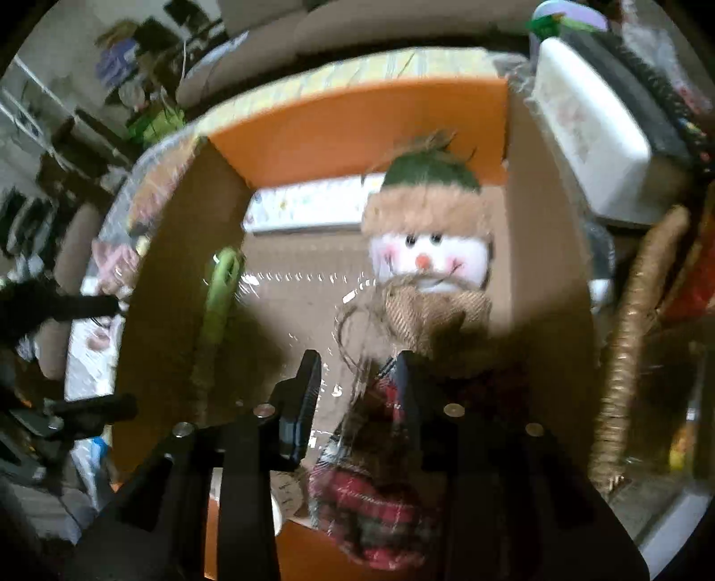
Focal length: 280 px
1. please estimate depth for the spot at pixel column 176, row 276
Roughly 18.5 cm from the viewpoint.
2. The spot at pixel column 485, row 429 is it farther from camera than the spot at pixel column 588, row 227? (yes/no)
no
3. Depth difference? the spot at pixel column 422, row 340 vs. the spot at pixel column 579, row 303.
Estimated 5.8 cm.
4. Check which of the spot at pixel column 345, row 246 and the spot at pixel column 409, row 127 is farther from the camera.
The spot at pixel column 345, row 246 is further away.
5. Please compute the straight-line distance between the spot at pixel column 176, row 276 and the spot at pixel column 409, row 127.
My estimate is 20.4 cm.
